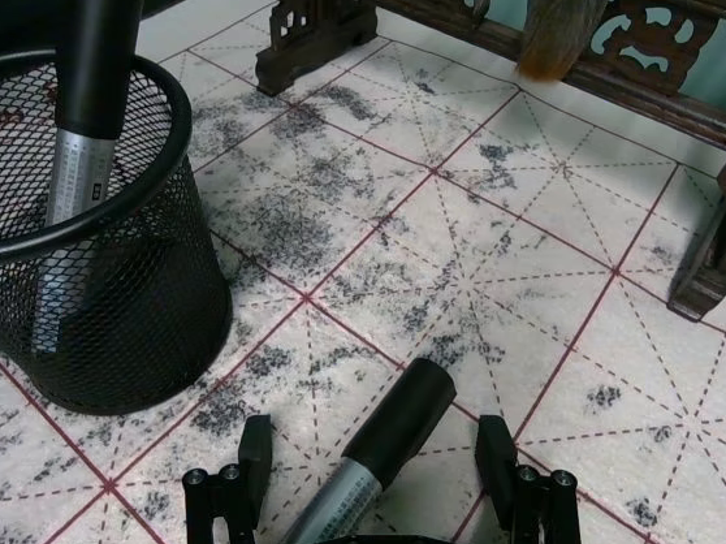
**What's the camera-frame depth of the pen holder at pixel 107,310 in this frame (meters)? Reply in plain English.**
Close to 0.148 m.

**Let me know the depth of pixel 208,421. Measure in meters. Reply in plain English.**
Roughly 0.190 m from the viewpoint.

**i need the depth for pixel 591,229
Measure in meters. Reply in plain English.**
Around 0.254 m.

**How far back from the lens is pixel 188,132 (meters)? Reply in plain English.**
0.141 m.

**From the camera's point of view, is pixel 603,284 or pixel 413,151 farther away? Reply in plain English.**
Pixel 413,151 is further away.

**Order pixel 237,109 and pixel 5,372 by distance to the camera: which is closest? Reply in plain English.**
It's pixel 5,372.

